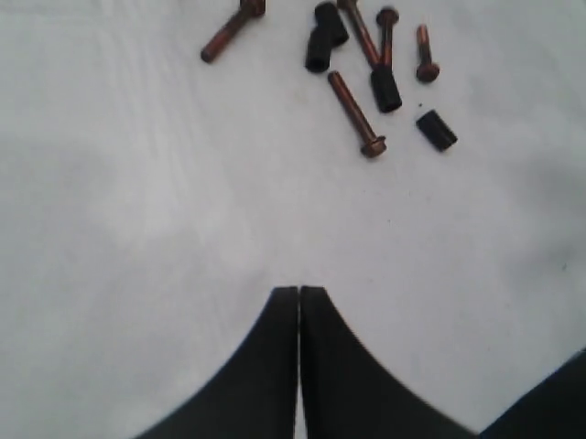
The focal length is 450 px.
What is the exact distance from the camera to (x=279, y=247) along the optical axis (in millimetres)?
270

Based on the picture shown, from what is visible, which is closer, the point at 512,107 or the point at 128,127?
the point at 128,127

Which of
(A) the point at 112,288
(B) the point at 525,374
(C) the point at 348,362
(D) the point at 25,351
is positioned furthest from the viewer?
(B) the point at 525,374

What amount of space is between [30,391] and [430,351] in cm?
22.5

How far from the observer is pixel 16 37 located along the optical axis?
24.0cm

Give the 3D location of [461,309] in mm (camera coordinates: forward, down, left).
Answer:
(321, 78, -118)

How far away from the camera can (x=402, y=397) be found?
6.9cm

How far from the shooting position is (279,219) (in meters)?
0.28

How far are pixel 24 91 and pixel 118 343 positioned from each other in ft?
0.45

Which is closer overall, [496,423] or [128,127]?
[128,127]

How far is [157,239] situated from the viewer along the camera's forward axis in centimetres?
23.7

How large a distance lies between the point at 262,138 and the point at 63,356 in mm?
165

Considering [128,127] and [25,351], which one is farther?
[128,127]

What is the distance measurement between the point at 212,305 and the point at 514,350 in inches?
9.02

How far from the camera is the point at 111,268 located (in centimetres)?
22.1

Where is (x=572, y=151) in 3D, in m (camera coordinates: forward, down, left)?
(0.487, -0.052, -0.297)

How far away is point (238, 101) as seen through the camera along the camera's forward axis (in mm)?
296

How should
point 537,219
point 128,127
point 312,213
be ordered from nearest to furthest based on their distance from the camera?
point 128,127, point 312,213, point 537,219

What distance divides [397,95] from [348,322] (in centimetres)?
18.3

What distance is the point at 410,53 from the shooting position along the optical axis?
0.41 meters

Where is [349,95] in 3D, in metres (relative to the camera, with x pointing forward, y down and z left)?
(0.338, -0.078, -0.042)

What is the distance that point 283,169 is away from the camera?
293 mm

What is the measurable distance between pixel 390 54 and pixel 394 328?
22.5 centimetres
